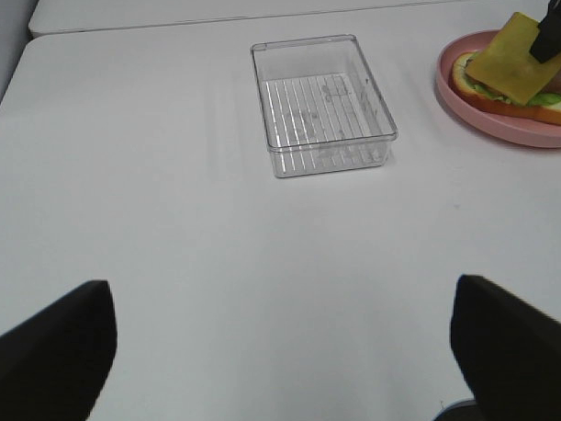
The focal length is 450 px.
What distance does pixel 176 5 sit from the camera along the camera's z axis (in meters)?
0.710

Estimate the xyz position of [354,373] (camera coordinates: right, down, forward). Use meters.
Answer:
(0.057, 0.125, 0.355)

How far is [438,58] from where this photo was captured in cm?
55.9

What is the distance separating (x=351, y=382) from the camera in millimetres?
351

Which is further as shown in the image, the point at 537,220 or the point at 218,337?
the point at 537,220

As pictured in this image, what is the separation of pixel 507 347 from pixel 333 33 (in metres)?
0.628

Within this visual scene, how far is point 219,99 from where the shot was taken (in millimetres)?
565

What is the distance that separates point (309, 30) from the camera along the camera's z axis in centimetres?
66.1

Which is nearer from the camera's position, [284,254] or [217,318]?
[217,318]

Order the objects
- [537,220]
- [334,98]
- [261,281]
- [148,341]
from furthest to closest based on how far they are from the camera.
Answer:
1. [334,98]
2. [537,220]
3. [261,281]
4. [148,341]

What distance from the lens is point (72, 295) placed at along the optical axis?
4.17 inches

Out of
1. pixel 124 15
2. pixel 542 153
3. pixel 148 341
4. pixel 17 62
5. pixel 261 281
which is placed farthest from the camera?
pixel 124 15

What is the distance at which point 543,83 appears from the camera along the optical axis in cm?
48.6

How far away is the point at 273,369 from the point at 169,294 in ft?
0.366

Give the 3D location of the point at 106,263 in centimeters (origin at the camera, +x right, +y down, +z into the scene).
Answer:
(-16.0, 4.8, 42.1)

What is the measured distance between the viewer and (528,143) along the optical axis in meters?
0.490

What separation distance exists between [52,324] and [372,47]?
0.619 m

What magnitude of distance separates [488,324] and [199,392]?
0.949ft

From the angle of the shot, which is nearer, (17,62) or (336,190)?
(336,190)

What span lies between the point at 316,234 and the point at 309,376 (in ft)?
0.435

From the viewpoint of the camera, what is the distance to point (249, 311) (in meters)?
0.389

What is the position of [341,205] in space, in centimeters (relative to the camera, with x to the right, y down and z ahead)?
(6.1, -0.5, 45.8)

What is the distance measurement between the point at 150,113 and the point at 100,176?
0.355 ft
